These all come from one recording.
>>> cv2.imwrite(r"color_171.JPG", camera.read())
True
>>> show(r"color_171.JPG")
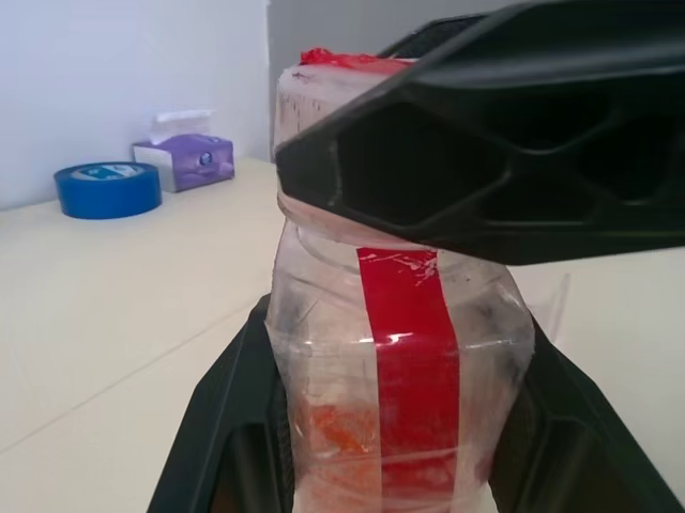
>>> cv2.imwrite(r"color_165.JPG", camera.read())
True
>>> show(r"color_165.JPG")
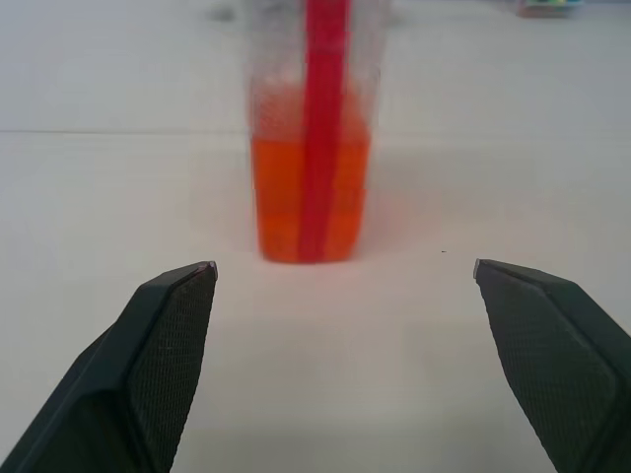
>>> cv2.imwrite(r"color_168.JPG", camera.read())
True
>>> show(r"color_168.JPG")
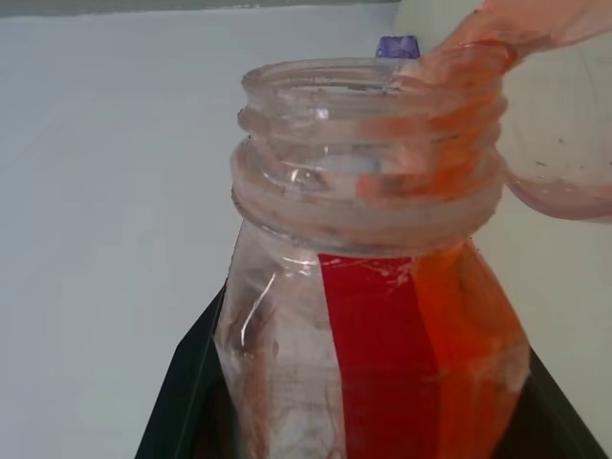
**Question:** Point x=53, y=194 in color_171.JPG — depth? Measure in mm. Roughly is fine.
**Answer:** 553

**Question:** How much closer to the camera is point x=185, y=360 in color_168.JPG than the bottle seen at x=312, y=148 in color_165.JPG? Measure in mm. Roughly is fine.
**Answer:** 65

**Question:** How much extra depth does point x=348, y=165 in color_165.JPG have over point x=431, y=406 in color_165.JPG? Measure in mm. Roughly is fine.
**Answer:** 37

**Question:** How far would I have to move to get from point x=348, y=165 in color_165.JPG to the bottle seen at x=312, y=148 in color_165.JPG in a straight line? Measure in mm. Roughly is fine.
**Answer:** 15

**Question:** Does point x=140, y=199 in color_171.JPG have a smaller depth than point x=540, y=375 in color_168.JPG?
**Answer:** No

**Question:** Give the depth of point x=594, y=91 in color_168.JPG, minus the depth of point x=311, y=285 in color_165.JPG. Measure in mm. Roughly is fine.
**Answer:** 106

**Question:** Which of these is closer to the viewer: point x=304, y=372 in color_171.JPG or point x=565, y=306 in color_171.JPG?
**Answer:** point x=304, y=372 in color_171.JPG

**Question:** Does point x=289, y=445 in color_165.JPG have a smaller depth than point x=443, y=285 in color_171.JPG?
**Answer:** No

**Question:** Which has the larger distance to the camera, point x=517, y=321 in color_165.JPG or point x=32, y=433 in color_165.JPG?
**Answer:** point x=517, y=321 in color_165.JPG

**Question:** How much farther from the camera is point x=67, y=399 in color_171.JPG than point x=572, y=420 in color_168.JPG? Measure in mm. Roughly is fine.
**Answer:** 176

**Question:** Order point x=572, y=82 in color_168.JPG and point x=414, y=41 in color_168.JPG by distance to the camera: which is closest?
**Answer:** point x=572, y=82 in color_168.JPG

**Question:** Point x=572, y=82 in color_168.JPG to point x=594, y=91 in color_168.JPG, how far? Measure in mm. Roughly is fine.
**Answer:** 21

